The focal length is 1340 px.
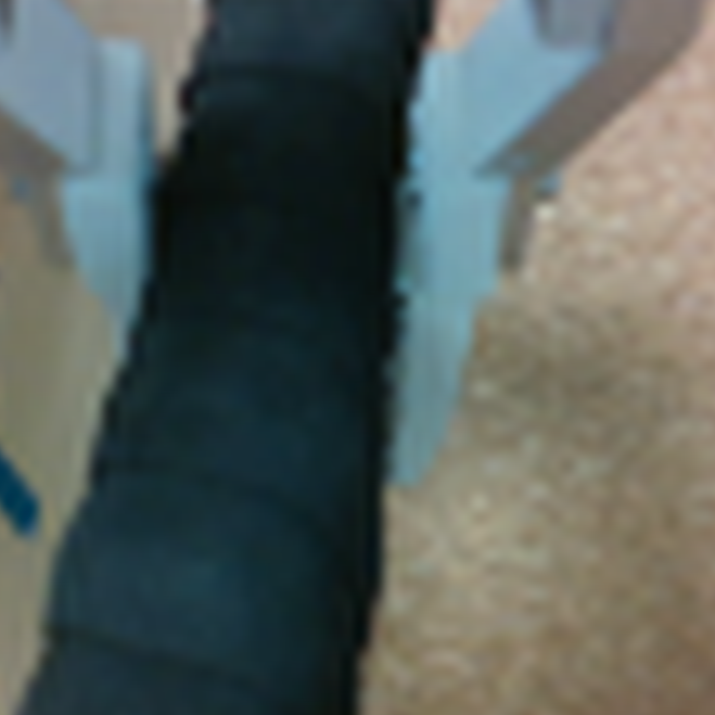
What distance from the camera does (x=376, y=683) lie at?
272 millimetres

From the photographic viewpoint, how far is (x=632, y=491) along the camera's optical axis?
0.286 m

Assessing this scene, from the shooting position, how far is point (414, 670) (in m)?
0.272

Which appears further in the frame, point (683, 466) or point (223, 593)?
point (683, 466)

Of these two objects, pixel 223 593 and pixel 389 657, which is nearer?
pixel 223 593

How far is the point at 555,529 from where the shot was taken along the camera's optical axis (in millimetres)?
285

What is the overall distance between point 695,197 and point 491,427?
80 millimetres

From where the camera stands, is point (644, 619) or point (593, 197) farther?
point (593, 197)

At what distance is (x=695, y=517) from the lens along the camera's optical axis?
279 mm

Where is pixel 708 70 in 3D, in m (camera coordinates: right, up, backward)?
(0.091, 0.075, -0.357)

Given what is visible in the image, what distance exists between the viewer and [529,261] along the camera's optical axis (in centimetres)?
33.3

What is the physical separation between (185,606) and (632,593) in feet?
0.554

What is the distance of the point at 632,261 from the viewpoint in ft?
1.064

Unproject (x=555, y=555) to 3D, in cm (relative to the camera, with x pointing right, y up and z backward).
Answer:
(4.1, -4.2, -28.1)

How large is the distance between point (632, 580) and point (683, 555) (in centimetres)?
1.2

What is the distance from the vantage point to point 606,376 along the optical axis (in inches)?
12.03

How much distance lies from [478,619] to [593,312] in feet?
0.271
